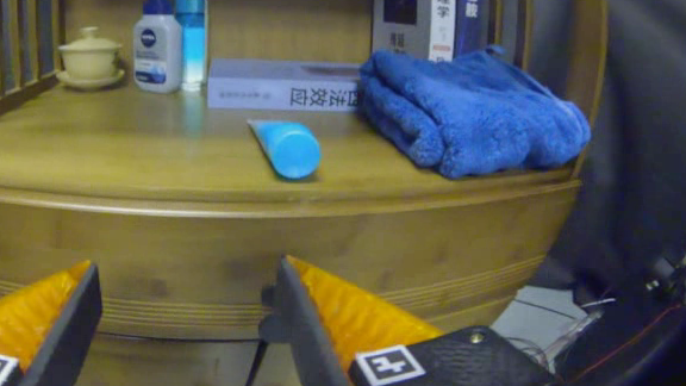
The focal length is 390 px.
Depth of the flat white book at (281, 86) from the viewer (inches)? It's about 15.0 inches away.
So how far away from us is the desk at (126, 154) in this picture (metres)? Close to 0.234 metres.
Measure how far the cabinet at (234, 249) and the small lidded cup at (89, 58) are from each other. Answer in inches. 13.1 inches or so.
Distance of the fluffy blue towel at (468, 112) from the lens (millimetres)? 261 millimetres, roughly.
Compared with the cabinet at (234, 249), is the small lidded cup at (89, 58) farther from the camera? Yes
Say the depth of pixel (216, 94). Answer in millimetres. 364 millimetres or so.
